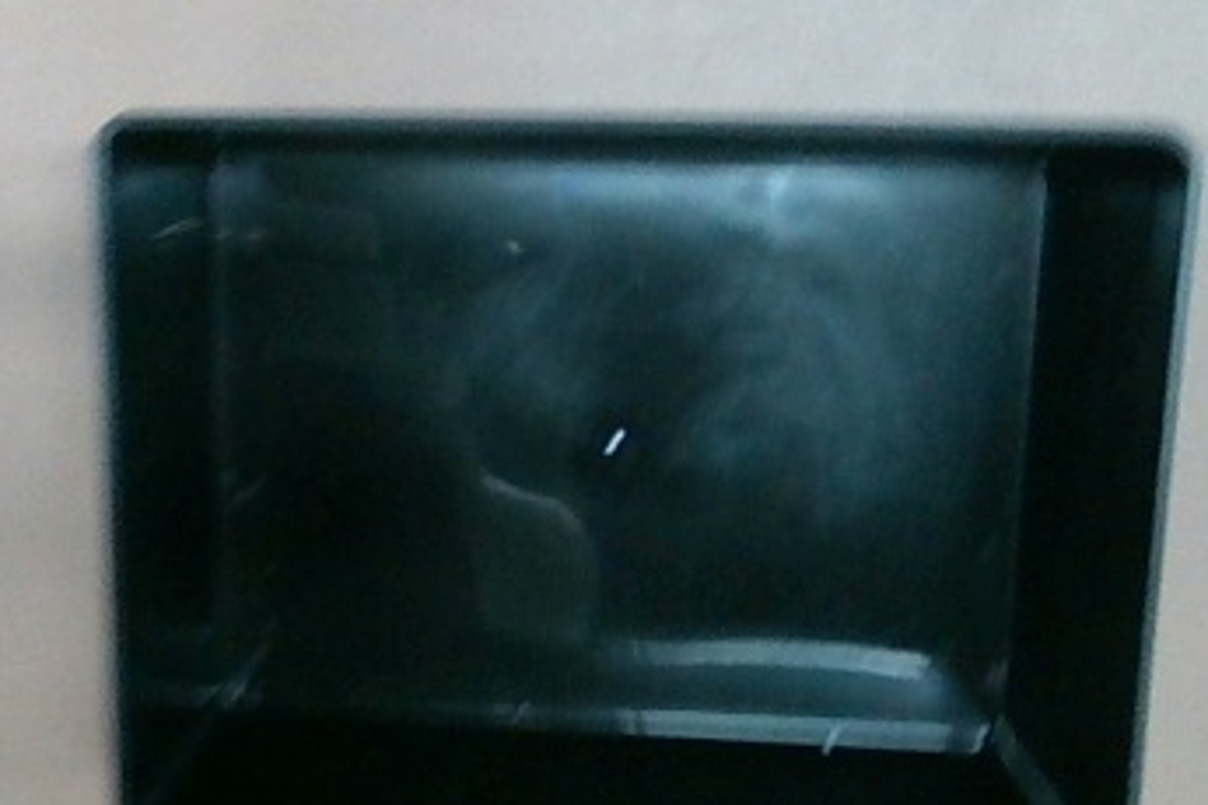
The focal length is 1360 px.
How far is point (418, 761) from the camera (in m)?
0.505
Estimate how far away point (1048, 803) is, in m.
0.464
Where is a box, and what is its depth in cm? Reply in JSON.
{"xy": [639, 495], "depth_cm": 50.8}
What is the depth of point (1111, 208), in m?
0.430
